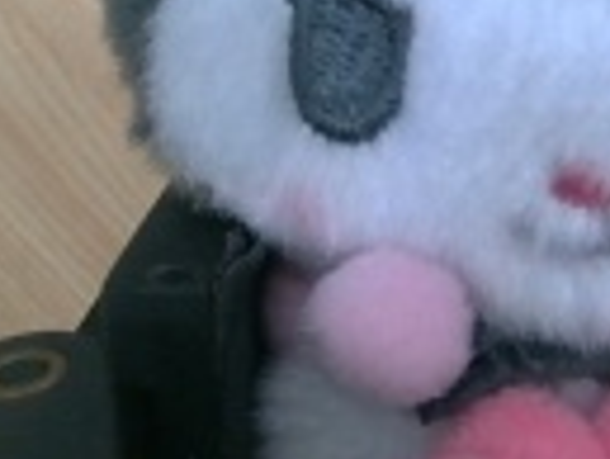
Question: How much distance lies between the point at x=257, y=442 and the point at x=276, y=2, point to point, in cm? Reply in plain English.
Answer: As the crow flies, the point at x=257, y=442 to the point at x=276, y=2 is 3.3cm.

Question: Give a pixel on the plush toy, and its distance along the optical axis in cm.
Answer: x=579, y=144, 6.7cm

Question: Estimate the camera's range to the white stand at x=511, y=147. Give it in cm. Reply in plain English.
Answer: I can't see the white stand here.

